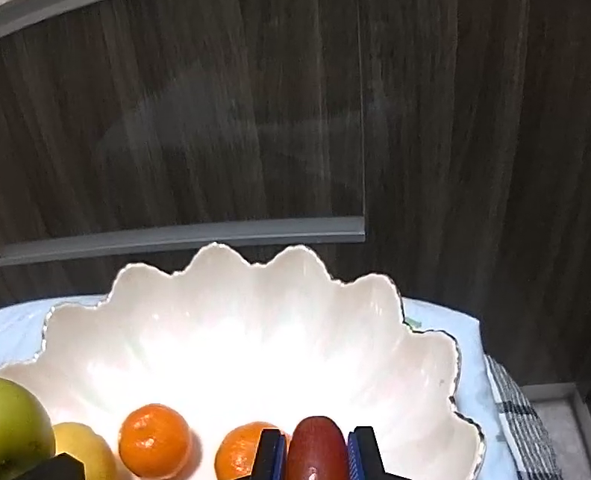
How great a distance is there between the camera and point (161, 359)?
311 mm

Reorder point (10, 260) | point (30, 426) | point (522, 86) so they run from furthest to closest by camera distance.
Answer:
1. point (10, 260)
2. point (522, 86)
3. point (30, 426)

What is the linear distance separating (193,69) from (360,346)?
1.183 feet

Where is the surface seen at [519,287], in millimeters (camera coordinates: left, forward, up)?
(-320, 604, -59)

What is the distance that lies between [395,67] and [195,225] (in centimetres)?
31.5

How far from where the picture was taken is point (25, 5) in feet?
1.404

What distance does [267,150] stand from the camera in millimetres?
529

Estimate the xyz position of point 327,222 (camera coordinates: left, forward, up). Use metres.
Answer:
(-0.039, 0.577, 0.023)

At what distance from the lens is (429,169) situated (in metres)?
0.522

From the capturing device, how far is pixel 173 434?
0.235m

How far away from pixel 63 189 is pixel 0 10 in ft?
0.866

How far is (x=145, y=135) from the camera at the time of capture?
1.725 ft

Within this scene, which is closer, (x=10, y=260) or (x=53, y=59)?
(x=53, y=59)

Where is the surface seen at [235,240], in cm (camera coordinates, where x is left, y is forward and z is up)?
(7.7, 59.1, 0.0)

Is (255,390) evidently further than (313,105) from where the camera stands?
No

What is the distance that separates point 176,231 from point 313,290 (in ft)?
1.129

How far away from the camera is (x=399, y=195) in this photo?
1.787 ft

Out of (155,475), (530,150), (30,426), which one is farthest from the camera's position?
(530,150)

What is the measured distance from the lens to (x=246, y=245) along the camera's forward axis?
59.3 cm

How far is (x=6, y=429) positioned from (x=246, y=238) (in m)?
0.476

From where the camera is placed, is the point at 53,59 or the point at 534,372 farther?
the point at 534,372

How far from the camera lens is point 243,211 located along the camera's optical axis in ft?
1.897

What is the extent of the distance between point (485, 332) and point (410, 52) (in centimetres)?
43.3
